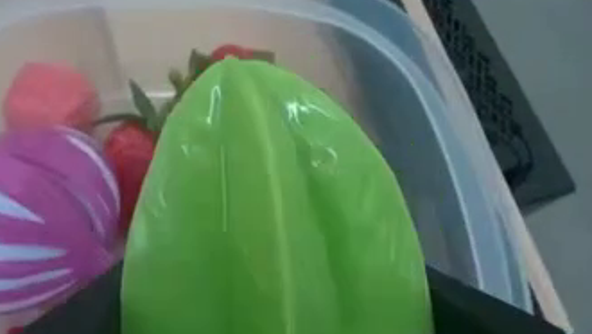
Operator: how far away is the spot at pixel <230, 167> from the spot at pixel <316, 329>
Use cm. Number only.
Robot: 2.7
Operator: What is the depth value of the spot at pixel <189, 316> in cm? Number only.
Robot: 8.5
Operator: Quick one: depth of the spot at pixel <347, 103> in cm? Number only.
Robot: 23.9
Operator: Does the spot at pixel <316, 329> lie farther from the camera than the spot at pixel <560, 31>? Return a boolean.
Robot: false
